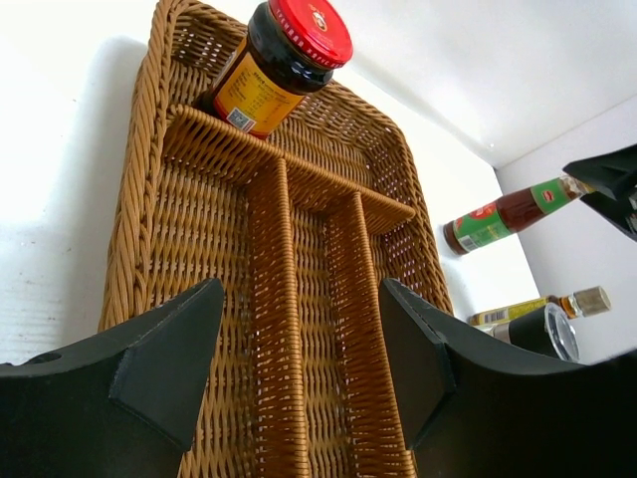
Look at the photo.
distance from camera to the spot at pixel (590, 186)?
About 41.3 centimeters from the camera.
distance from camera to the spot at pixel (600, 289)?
About 41.3 centimeters from the camera.
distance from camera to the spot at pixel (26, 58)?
About 26.2 centimeters from the camera.
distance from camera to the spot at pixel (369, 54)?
About 60.3 centimeters from the camera.
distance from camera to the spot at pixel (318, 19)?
About 24.8 centimeters from the camera.
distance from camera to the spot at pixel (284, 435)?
About 22.5 centimeters from the camera.
